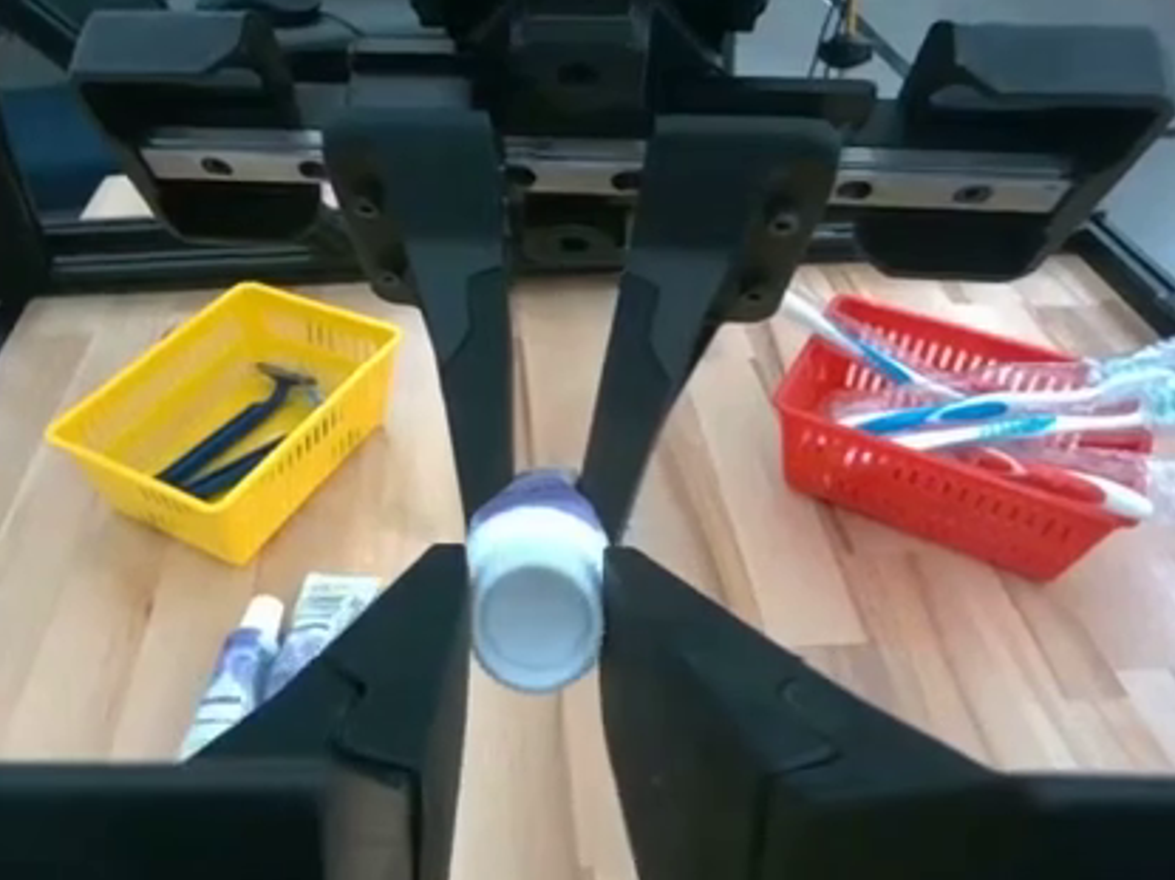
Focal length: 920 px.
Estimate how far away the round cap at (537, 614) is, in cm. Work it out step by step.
True size ~ 1.4 cm
Endpoints: (537, 556), (537, 691)
Apparent size = 691 - 556 = 135 px
Distance = focal length * true size / apparent size = 920 * 1.4 / 135 = 9.5 cm
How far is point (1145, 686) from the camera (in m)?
0.37
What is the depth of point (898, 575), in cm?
42.1
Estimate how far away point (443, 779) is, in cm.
7.7
